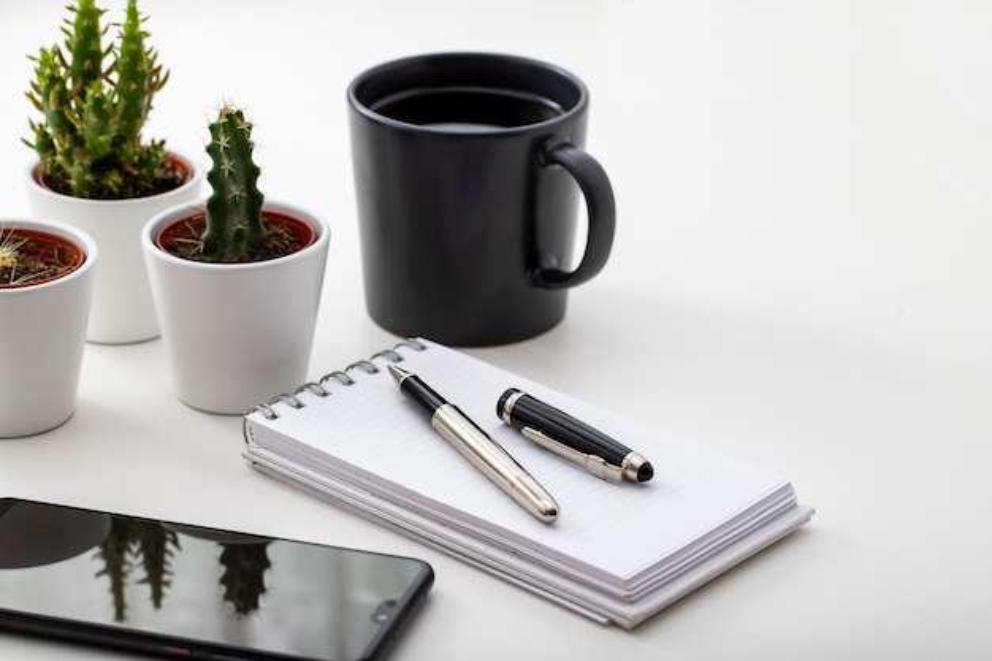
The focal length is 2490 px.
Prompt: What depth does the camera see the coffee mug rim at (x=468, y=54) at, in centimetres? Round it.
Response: 87 cm

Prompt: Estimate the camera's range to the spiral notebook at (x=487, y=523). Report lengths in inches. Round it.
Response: 29 in

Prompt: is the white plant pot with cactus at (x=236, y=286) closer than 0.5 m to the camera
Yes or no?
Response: no

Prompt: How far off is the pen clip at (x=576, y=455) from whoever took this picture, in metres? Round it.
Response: 0.75 m

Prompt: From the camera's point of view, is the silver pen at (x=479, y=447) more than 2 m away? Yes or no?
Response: no

